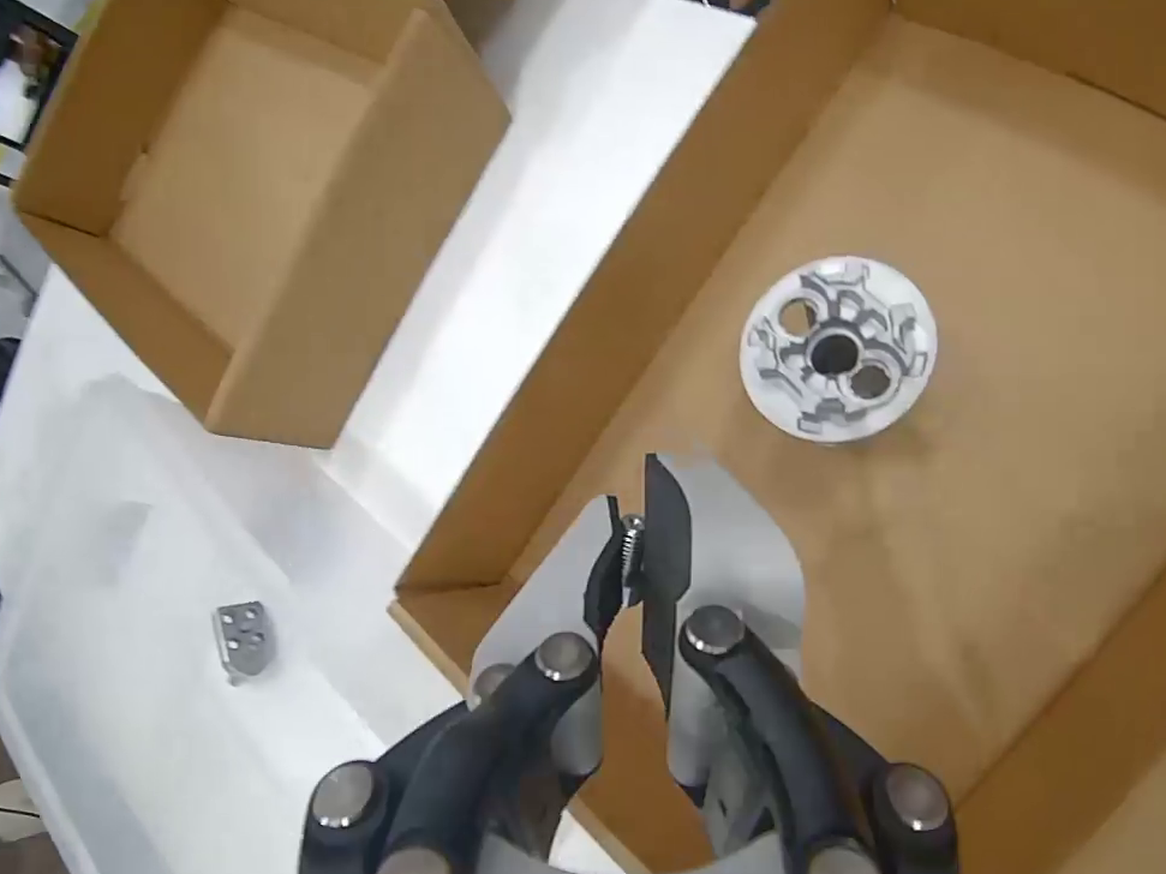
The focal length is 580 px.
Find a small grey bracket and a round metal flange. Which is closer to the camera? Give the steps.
Small grey bracket: at (244, 634), depth ≈ 31.6 cm
Round metal flange: at (836, 352), depth ≈ 17.9 cm
Comparison: 17.9 < 31.6
Answer: round metal flange
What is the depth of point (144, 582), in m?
0.32
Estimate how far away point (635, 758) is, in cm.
22.4
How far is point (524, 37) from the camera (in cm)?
30.0
